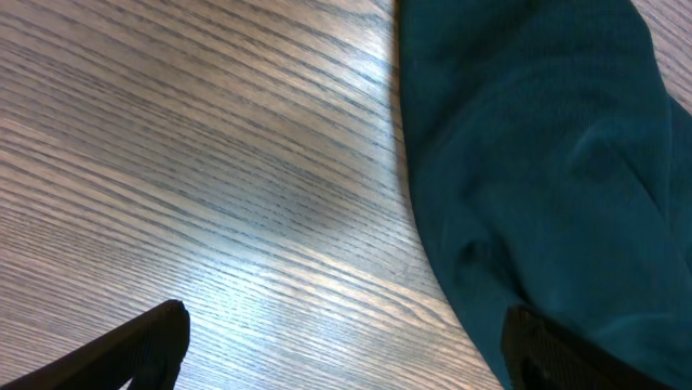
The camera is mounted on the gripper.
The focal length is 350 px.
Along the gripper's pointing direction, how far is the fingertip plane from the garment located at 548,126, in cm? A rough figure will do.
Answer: 11 centimeters.
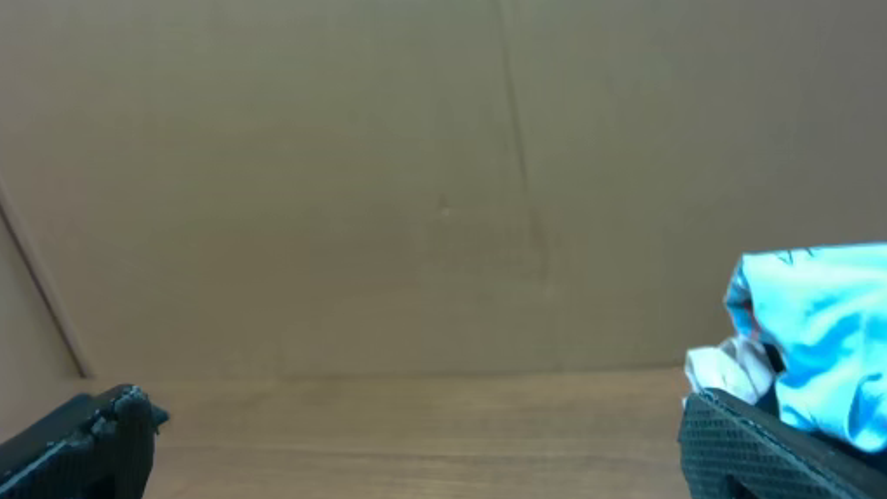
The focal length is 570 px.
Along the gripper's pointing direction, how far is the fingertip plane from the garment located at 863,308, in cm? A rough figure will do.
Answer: 22 centimeters.
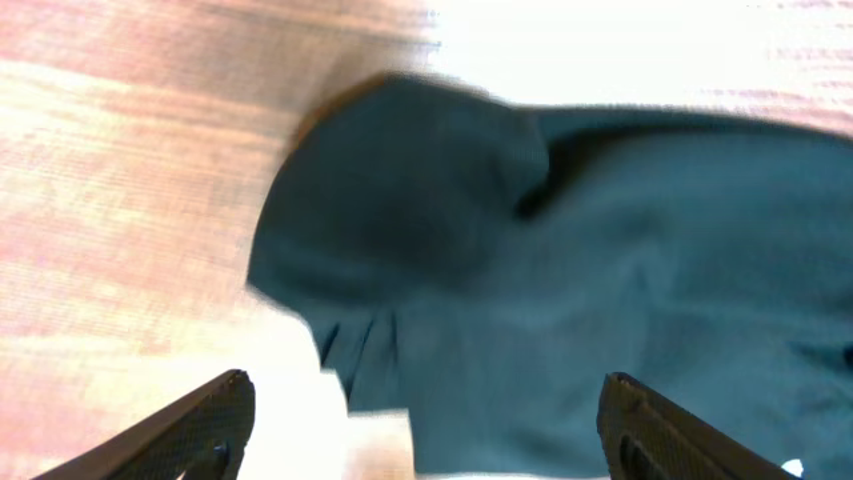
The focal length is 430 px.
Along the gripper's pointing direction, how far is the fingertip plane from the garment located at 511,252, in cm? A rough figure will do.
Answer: 12 centimeters.
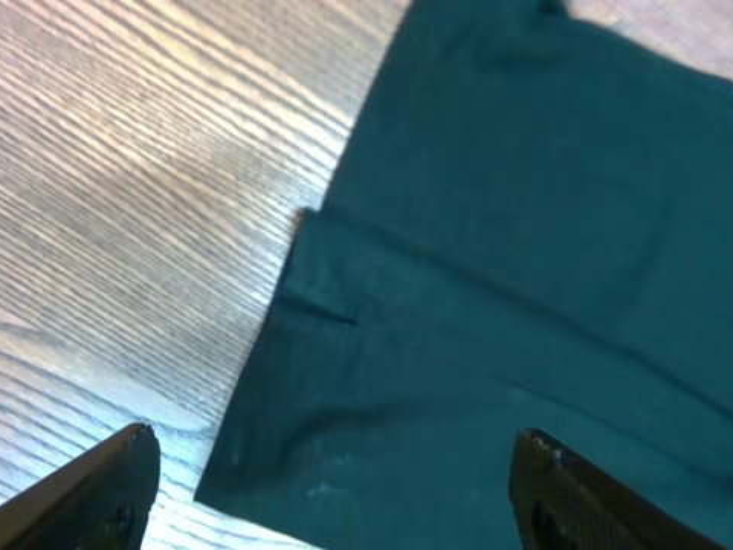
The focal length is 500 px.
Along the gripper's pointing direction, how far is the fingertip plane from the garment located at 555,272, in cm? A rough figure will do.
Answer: 16 centimeters.
